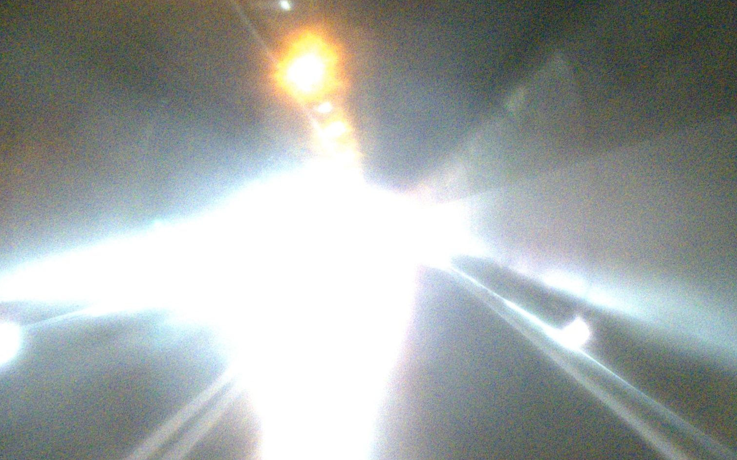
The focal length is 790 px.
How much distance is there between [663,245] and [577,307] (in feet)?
8.09

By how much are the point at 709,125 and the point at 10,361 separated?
301 inches

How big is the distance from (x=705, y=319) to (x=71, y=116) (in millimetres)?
12839

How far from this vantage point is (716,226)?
29.2 ft

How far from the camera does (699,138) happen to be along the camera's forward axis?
955 centimetres

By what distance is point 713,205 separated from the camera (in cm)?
913

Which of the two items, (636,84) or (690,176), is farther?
(636,84)

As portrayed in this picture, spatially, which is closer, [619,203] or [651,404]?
[651,404]

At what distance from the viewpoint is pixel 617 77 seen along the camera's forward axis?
40.4 ft

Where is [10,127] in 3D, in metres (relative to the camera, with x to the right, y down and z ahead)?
(-6.26, -1.72, 14.22)

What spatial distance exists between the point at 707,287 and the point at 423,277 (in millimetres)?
20767

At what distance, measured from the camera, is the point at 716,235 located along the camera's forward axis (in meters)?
8.86

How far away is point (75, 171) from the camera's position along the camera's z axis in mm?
17075

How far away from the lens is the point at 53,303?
18.3 ft

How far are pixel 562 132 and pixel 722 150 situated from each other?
293 inches

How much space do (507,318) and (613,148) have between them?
3249mm

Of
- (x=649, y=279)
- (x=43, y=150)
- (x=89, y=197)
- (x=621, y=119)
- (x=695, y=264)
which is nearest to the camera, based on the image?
(x=695, y=264)

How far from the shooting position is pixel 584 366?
8.16m

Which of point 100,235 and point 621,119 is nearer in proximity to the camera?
point 621,119

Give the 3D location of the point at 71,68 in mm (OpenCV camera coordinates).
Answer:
(-5744, -2994, 15649)

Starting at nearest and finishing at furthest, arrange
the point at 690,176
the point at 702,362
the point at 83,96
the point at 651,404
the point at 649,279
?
the point at 651,404 → the point at 702,362 → the point at 690,176 → the point at 649,279 → the point at 83,96

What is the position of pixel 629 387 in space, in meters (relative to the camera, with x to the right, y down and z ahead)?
(2.49, 1.43, 7.40)

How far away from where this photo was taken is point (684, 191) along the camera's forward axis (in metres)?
9.92
